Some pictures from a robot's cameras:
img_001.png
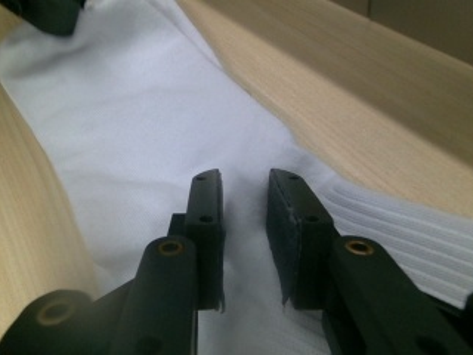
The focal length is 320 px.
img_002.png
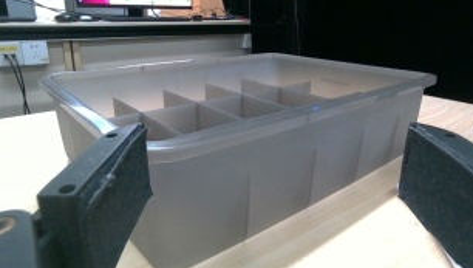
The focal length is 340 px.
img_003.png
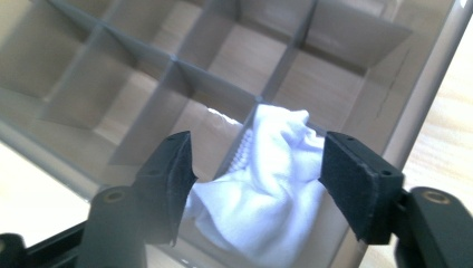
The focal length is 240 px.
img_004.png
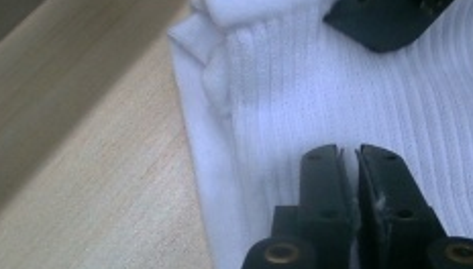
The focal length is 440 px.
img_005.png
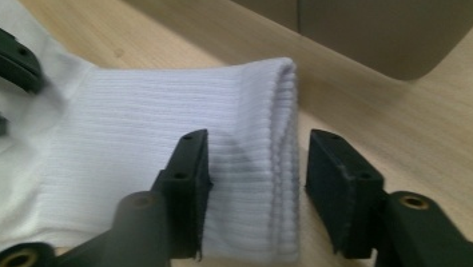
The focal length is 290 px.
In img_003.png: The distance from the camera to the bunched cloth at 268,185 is 10 cm.
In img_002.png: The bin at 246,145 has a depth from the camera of 18 cm.
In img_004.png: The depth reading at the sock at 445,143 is 10 cm.
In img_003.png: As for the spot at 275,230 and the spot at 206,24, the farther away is the spot at 206,24.
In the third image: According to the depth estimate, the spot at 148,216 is 7 cm from the camera.
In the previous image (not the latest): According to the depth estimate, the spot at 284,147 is 10 cm from the camera.
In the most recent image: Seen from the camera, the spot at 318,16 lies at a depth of 12 cm.
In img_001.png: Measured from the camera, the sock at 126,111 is 15 cm away.
